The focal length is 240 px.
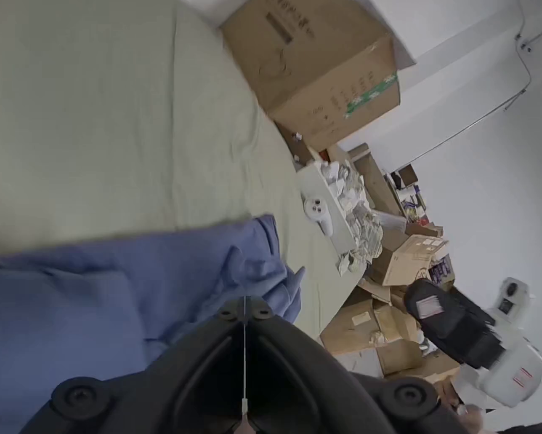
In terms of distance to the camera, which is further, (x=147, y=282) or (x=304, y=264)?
(x=304, y=264)

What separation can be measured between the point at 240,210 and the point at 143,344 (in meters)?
0.252

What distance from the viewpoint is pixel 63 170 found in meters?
0.159

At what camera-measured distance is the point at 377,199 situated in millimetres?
1636

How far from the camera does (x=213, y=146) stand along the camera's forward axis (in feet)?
1.267

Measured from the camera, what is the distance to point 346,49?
1.950 ft

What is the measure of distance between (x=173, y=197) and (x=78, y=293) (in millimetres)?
160

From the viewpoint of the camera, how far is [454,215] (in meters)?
2.481

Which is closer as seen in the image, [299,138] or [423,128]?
[299,138]

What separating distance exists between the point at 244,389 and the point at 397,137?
3220mm

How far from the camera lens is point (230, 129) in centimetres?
46.5

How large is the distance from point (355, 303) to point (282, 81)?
3.839 ft

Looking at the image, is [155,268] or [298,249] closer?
[155,268]

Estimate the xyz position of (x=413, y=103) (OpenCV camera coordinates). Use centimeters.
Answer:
(164.9, -123.3, 222.8)

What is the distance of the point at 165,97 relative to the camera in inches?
12.82

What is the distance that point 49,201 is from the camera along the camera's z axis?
14.1 centimetres

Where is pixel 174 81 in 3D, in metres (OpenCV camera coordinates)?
(-0.173, -0.248, 0.364)

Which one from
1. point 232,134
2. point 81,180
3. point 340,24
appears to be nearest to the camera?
point 81,180

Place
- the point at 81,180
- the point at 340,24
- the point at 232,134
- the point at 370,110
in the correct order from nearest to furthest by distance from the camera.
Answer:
1. the point at 81,180
2. the point at 232,134
3. the point at 340,24
4. the point at 370,110

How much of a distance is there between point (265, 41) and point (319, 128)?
0.415 meters

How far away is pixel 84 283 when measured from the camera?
0.138 metres

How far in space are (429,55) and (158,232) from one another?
2.521 metres

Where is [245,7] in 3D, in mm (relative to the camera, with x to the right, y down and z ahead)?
(-83, -917, 780)
